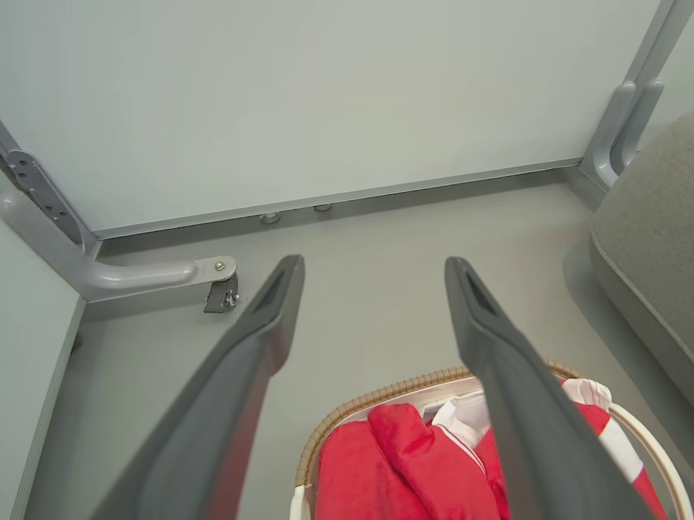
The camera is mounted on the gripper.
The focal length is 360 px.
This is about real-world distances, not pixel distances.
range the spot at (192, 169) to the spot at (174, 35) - 18.3 cm.
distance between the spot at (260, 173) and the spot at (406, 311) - 31.9 cm.
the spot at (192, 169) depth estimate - 53.2 cm.
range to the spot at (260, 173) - 56.4 cm.
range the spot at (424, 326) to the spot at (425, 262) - 12.8 cm.
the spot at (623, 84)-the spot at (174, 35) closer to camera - The spot at (174, 35).
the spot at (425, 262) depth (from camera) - 61.8 cm.
